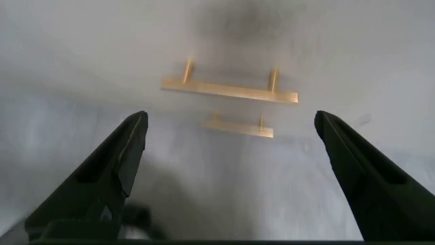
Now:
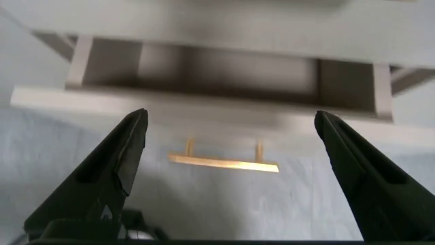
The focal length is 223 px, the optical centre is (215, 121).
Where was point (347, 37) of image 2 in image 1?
out of view
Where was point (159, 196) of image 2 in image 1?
[168, 193]
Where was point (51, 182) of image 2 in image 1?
[67, 168]
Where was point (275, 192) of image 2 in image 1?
[299, 202]
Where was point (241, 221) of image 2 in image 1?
[256, 231]
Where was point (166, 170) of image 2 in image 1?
[177, 165]
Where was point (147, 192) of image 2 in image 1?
[157, 188]
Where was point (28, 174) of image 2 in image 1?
[47, 158]
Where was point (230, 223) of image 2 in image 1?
[243, 231]
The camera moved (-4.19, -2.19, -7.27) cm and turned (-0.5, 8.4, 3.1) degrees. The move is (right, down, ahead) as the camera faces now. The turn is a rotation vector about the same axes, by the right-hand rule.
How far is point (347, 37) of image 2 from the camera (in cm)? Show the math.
Same point in image 1: out of view, so can't triangulate
Estimated depth: about 17.3 cm
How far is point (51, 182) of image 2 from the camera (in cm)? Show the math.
Same point in image 1: (67, 168)
Lens distortion: small
With the camera's turn undone = (67, 168) rotated by (0.5, -8.4, -3.1) degrees = (18, 181)
Shift in x = 18 - 51 = -33 px
Pixels from centre = 18 - 215 = -197 px
Depth = (focal length * move right - pixels from centre * move ahead) / shift = (223 * (-4.19) - (-197) * (-7.27)) / (-33) = (-934.37 - 1432.19) / (-33) = -2366.56 / (-33) = 71.7 cm
